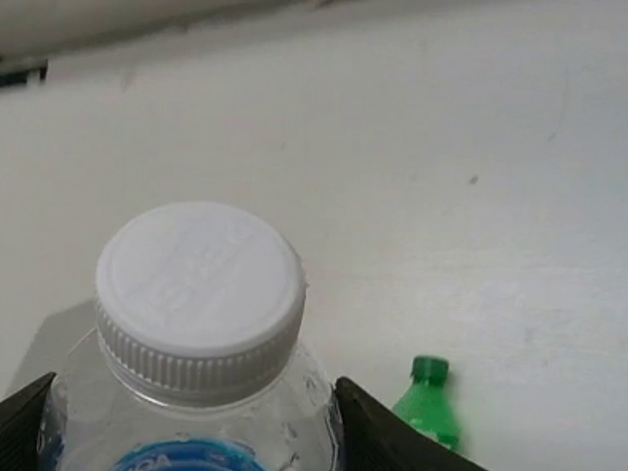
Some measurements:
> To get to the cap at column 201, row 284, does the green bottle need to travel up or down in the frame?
up
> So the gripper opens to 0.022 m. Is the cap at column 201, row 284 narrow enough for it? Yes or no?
no
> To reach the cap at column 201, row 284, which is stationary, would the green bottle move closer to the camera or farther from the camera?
closer
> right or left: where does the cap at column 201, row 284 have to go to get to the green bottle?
right
